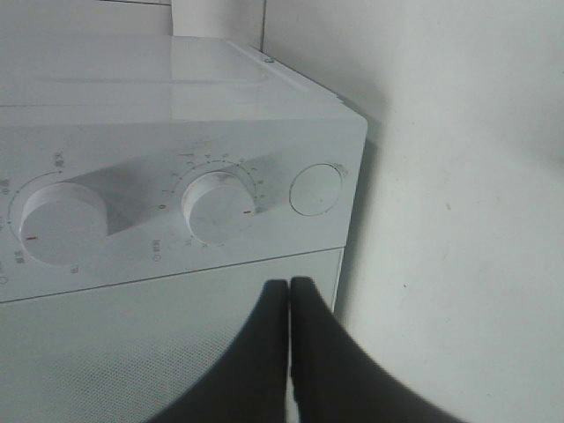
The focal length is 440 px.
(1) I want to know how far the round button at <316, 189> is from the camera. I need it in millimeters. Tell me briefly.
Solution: Around 267 millimeters.
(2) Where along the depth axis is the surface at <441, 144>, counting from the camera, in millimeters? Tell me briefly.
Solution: The depth is 234 millimeters.
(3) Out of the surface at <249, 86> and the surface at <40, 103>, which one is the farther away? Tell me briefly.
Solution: My answer is the surface at <249, 86>.
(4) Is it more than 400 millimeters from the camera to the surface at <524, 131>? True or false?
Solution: false
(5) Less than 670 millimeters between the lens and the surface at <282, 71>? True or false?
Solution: true
